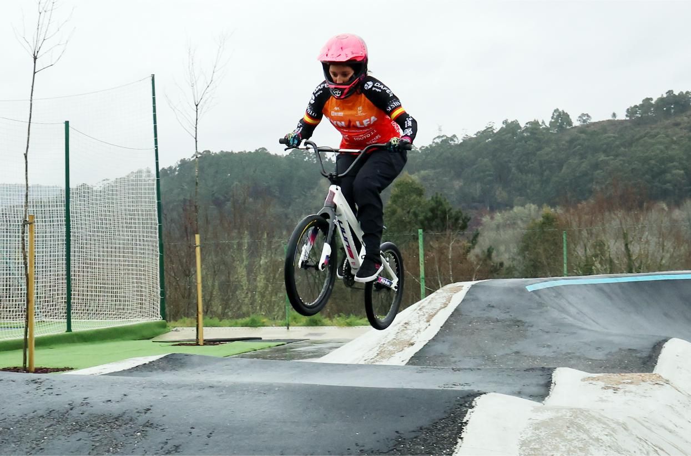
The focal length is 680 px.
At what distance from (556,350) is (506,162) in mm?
41674

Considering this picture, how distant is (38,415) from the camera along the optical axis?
4.45 meters

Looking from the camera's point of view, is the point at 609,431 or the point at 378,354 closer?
the point at 609,431

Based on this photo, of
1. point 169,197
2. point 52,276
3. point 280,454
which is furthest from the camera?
point 169,197

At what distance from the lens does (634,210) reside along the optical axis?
2598cm

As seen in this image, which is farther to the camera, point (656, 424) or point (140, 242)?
point (140, 242)

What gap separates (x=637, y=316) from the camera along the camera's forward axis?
37.2 ft

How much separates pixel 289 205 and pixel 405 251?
36.8ft

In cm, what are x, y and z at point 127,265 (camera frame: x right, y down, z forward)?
(-405, 69, 1266)

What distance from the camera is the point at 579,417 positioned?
408 cm

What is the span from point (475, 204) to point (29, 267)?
40665 mm

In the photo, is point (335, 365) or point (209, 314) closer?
point (335, 365)

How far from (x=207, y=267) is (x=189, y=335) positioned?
5.80m

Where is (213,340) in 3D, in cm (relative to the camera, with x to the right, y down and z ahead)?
(-231, 198, 1198)

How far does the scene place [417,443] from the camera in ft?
12.7

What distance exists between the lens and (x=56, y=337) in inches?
444

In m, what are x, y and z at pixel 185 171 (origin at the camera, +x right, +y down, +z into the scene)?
(-7.70, -2.70, 32.84)

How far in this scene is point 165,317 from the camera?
1355cm

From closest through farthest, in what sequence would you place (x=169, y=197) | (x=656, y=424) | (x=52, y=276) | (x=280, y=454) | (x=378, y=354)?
(x=280, y=454) < (x=656, y=424) < (x=378, y=354) < (x=52, y=276) < (x=169, y=197)

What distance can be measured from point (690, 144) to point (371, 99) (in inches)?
1753

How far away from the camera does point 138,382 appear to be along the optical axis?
4953 millimetres

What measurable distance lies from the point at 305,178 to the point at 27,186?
67.8ft

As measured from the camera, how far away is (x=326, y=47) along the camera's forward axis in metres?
5.22
